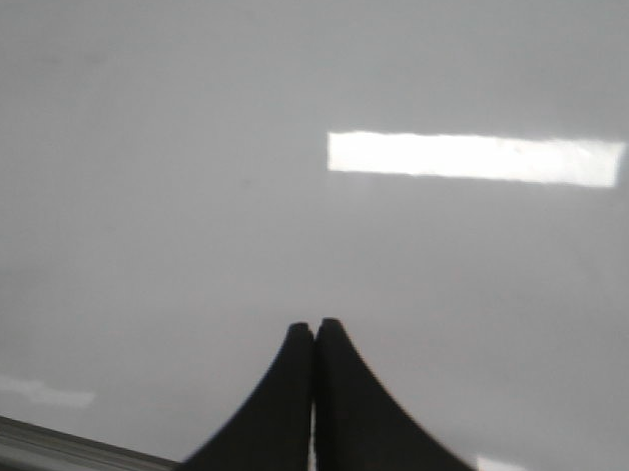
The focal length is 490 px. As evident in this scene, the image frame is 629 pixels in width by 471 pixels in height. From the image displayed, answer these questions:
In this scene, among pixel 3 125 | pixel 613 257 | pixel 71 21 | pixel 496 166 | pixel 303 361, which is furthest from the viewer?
pixel 71 21

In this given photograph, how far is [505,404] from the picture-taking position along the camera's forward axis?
8.67 inches

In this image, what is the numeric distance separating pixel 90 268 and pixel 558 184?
9.97 inches

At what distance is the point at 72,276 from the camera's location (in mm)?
275

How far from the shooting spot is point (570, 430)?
0.213 metres

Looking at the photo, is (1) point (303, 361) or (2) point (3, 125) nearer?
(1) point (303, 361)

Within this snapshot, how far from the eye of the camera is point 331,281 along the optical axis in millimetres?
251

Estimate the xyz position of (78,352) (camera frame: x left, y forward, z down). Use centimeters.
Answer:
(12.2, 25.9, 6.1)

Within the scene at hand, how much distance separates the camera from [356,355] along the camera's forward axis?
0.096m

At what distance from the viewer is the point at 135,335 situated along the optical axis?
10.12 inches

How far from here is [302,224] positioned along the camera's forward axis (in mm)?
264

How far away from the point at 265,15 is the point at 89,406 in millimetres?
250

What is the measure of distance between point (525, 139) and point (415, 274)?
0.312ft

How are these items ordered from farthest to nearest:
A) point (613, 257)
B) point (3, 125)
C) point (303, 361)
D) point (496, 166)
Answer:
point (3, 125) > point (496, 166) > point (613, 257) > point (303, 361)

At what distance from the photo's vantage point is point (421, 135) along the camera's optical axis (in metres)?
0.271

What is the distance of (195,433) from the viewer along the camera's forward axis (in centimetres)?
23.6

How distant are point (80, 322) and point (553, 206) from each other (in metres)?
0.252

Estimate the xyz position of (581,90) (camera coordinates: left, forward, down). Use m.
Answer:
(-0.144, 0.263, -0.078)

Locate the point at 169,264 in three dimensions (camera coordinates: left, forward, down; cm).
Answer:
(7.9, 26.8, 1.6)

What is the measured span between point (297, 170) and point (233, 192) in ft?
0.126

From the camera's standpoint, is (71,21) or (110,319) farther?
(71,21)

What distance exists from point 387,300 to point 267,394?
167 millimetres

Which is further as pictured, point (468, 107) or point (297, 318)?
point (468, 107)
